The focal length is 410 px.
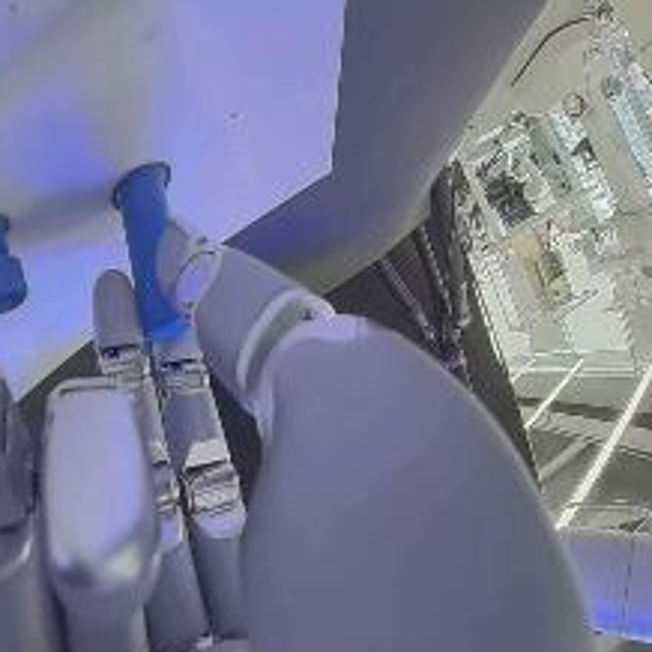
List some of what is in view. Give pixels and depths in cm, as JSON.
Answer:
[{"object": "blue peg", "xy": [142, 225], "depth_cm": 11.8}]

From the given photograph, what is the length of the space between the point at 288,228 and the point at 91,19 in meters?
0.213

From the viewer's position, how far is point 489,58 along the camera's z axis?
214 millimetres

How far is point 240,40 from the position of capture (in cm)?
10.9

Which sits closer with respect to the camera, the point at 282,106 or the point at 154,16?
the point at 154,16

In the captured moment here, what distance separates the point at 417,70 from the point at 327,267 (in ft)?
0.996

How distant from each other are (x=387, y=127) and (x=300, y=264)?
17.2 cm

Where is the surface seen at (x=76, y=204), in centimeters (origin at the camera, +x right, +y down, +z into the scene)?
(-8.0, -3.4, 11.5)

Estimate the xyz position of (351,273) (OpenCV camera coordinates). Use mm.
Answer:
(39, -64, 621)

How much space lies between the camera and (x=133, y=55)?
0.087 metres

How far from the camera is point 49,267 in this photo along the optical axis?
0.129 meters

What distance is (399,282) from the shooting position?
0.684 m

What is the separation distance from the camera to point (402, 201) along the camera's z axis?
0.420 metres

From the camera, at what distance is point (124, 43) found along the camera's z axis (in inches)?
3.26

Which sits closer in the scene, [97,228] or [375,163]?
[97,228]

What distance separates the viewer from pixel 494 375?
1.247 meters

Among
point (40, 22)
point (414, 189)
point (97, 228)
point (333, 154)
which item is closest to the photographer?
point (40, 22)

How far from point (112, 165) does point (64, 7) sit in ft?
0.174
